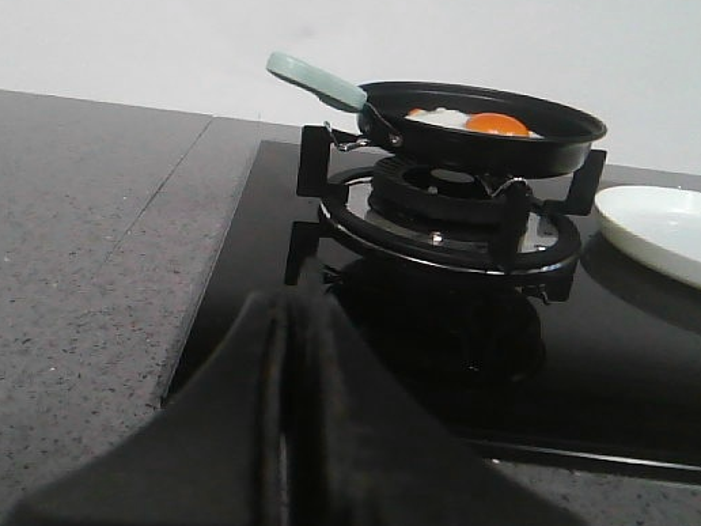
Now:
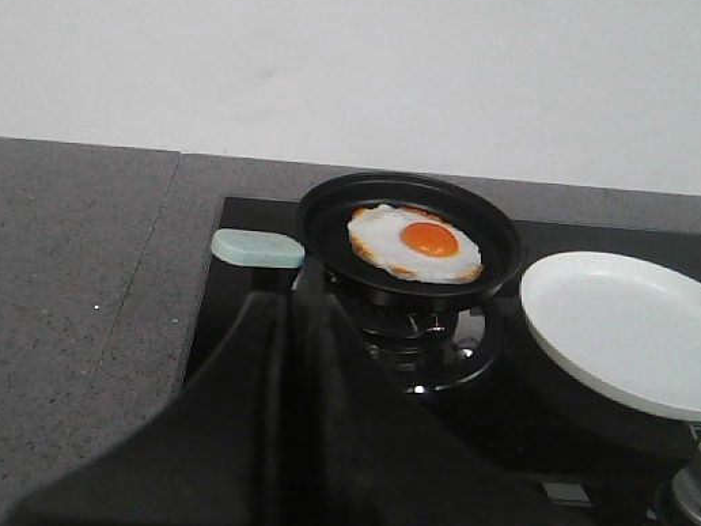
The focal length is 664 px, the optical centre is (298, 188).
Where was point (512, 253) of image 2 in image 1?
[594, 130]
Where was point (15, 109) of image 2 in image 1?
[48, 64]
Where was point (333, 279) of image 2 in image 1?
[396, 141]
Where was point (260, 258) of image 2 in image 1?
[319, 86]
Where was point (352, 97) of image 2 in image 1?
[395, 59]
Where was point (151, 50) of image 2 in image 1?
[192, 4]
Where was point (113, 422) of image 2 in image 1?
[142, 275]
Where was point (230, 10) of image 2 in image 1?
out of view
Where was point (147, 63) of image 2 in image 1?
[187, 17]
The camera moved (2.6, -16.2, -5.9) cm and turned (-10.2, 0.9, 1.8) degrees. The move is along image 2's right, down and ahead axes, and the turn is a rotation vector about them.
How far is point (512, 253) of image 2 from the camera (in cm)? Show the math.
Same point in image 1: (594, 130)
Lens distortion: small
Corrected for the turn = (594, 130) rotated by (10.2, -0.9, -1.8) degrees = (587, -1)
Disparity in y = -1 − 253 = -254 px
Pixels from centre = -1 − 188 = -189 px
Depth = (focal length × move down − pixels from centre × move ahead) ÷ disparity = (664 × (-16.2) − (-189) × (-5.9)) ÷ (-254) = (-10756.8 − 1115.1) ÷ (-254) = -11871.9 ÷ (-254) = 46.7 cm
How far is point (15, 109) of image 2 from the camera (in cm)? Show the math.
Same point in image 1: (48, 64)
Lens distortion: small
Corrected for the turn = (48, 64) rotated by (10.2, -0.9, -1.8) degrees = (17, -56)
Disparity in y = -56 − 109 = -165 px
Pixels from centre = -56 − 188 = -244 px
Depth = (focal length × move down − pixels from centre × move ahead) ÷ disparity = (664 × (-16.2) − (-244) × (-5.9)) ÷ (-165) = (-10756.8 − 1439.6) ÷ (-165) = -12196.4 ÷ (-165) = 73.9 cm
